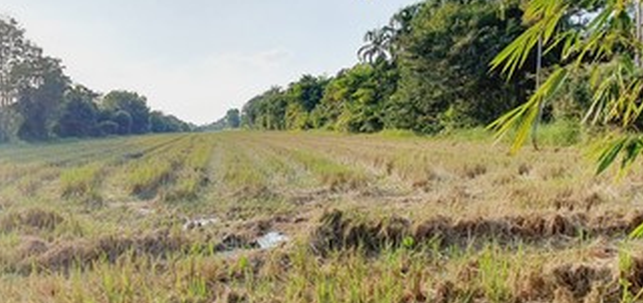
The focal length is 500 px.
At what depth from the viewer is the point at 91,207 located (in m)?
7.97

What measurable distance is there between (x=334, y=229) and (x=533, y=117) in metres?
4.09

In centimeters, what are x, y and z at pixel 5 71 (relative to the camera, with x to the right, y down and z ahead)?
(-3089, -797, 4423)

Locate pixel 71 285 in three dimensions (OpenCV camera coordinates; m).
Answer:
(-1.77, 0.95, 3.18)

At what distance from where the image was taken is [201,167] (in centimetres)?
1502

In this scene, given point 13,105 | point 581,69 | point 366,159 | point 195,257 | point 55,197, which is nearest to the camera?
point 581,69

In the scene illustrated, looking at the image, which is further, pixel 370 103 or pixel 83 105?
pixel 83 105

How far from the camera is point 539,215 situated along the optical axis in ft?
19.0

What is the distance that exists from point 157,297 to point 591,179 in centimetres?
736

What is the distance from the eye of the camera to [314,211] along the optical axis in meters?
7.09

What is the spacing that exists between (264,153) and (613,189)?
13996 mm

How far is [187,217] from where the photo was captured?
7.01 meters

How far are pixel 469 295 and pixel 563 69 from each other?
214 cm

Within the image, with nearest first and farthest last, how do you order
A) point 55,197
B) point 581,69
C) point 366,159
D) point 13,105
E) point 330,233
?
point 581,69 → point 330,233 → point 55,197 → point 366,159 → point 13,105

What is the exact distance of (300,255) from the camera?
3956 mm

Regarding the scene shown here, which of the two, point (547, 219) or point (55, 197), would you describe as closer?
point (547, 219)

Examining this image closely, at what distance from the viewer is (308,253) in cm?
444

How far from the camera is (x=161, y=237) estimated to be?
5.13m

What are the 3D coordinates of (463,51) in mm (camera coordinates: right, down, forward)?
(6319, -4604, 25995)

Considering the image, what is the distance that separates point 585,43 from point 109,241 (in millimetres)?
4560

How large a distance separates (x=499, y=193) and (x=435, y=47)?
19.7 metres

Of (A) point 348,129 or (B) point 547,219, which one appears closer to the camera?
(B) point 547,219

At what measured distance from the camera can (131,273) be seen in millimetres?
3494
